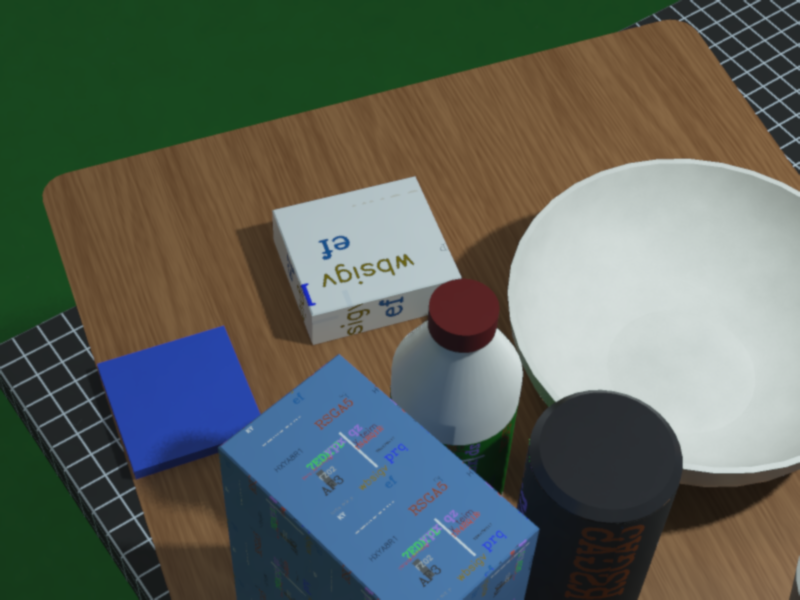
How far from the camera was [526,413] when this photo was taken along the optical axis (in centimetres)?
80.3

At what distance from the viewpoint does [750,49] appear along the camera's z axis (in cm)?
97.3

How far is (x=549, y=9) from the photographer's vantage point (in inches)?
89.58

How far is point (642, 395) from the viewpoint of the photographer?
807 mm

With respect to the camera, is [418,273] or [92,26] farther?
[92,26]

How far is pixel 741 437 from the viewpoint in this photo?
79.1 centimetres

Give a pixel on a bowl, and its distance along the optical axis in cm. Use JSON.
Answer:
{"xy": [672, 307], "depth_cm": 84.2}

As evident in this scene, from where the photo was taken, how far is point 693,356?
0.82m

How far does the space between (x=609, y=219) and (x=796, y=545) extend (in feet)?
0.66

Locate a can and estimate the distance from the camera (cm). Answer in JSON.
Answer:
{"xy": [597, 495], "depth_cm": 63.5}

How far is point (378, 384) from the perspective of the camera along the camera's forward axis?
0.81 metres

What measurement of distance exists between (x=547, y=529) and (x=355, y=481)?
0.12m

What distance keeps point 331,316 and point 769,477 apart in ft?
0.79

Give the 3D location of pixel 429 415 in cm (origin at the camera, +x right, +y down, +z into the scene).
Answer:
(1.3, 5.1, 66.7)

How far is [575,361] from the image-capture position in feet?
2.67

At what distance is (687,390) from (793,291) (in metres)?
0.08

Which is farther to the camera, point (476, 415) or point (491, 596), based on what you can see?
point (476, 415)

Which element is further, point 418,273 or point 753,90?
point 753,90

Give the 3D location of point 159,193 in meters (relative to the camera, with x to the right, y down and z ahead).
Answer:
(-0.140, -0.062, 0.885)
